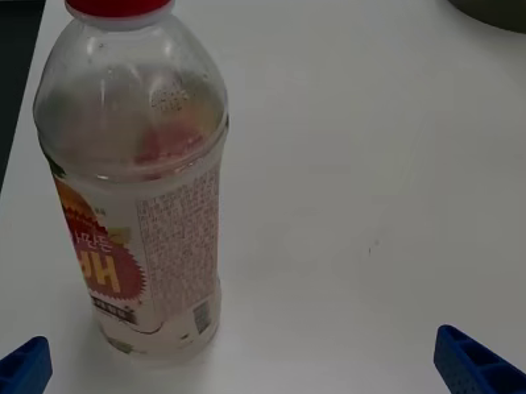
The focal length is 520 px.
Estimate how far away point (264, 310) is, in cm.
28.5
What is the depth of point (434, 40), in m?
0.499
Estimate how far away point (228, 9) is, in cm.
50.7
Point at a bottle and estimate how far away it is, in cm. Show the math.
Location: (132, 125)
Opposite edges: (37, 129), (227, 129)
Apparent size = 227 - 37 = 190 px
Physical size ≈ 6.1 cm
Distance from the camera = focal length · physical size / apparent size = 520 · 6.1 / 190 = 16.7 cm
